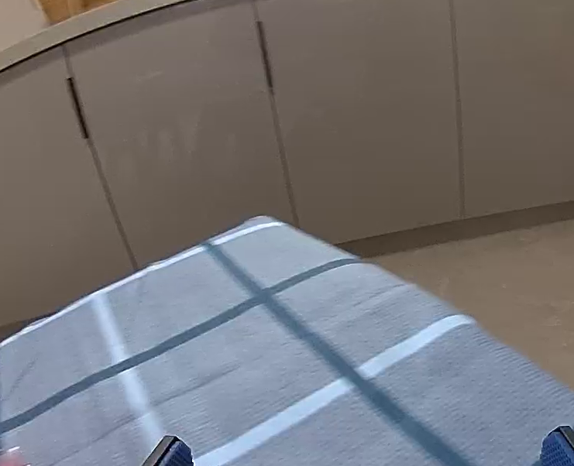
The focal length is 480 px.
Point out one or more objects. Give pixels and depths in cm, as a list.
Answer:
- blue checked tablecloth (291, 388): 24.3 cm

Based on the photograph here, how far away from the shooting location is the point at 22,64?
92.6 cm

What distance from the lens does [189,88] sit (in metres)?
0.996

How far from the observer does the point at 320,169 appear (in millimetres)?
1105

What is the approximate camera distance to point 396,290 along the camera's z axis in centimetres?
30.2

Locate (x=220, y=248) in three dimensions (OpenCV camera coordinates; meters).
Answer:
(-0.056, 0.012, 0.400)

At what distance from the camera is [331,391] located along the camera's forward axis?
0.235 metres

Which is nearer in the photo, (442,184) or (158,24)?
(158,24)

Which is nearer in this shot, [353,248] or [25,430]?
[25,430]

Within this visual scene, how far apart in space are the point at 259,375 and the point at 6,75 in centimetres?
103.6

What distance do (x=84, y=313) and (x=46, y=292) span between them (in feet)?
3.192

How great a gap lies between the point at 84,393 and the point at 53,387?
0.030 metres

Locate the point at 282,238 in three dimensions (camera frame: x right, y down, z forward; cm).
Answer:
(-0.4, 0.4, 40.0)

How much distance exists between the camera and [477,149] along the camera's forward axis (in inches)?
43.29

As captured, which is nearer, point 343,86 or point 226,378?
point 226,378

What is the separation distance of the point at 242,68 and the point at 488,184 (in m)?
0.666

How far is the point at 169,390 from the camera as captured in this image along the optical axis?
0.854 ft

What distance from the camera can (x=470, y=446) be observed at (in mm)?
185
